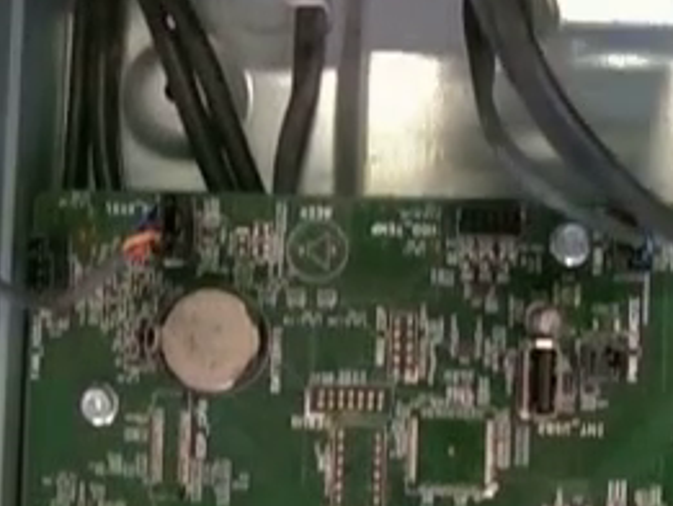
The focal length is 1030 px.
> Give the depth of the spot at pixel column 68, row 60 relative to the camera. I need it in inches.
9.1 in.
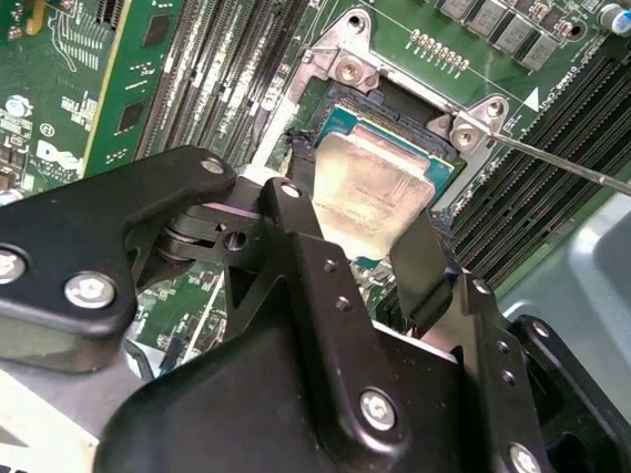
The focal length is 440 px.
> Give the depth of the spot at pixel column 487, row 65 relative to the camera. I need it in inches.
5.6 in.
